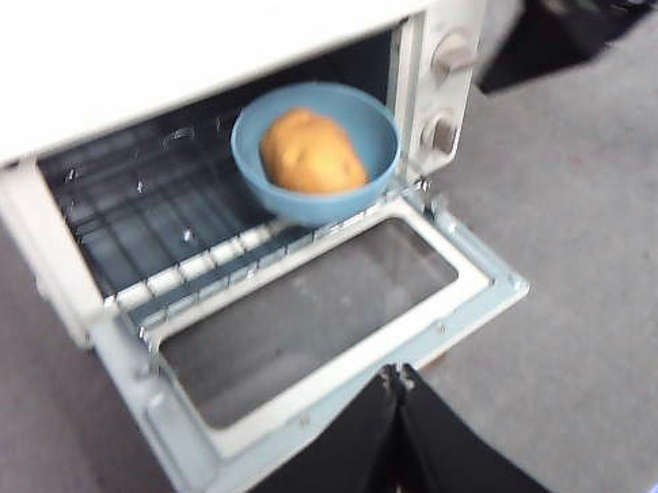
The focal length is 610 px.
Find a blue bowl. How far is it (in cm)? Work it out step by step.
Location: (369, 124)
Endpoints: (248, 184), (389, 114)
Span in the image = sqrt((389 - 248)^2 + (184 - 114)^2) = 157 px
Physical span ≈ 11.8 cm
Depth = focal length * physical span / span in the image = 610 * 11.8 / 157 = 45.8 cm
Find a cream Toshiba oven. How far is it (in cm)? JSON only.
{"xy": [110, 63], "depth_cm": 36.6}
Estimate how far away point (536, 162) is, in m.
0.65
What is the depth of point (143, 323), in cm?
45.7
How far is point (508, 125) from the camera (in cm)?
68.5
